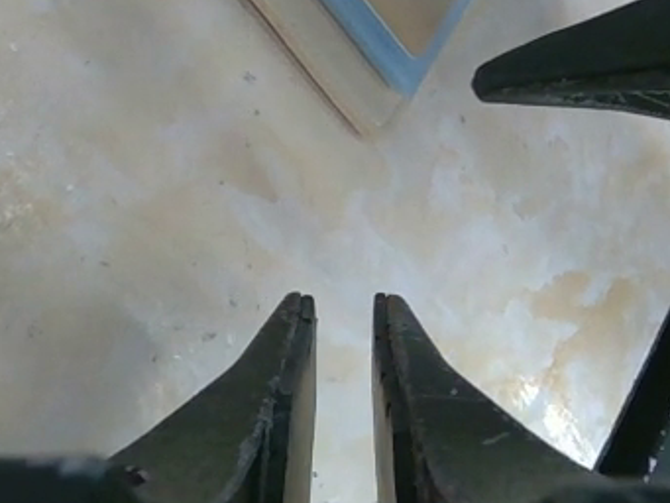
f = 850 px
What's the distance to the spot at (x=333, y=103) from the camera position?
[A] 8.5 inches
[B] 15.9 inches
[A] 8.5 inches
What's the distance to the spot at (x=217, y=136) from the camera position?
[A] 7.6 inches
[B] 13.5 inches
[A] 7.6 inches
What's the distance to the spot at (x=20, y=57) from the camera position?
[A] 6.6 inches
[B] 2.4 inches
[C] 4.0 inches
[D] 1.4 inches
[A] 6.6 inches
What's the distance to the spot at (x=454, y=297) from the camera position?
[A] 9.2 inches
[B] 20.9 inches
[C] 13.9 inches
[A] 9.2 inches
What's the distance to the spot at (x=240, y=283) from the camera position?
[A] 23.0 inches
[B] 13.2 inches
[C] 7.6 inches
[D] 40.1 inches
[C] 7.6 inches
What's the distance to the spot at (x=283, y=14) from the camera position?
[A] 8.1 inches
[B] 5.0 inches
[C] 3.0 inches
[A] 8.1 inches
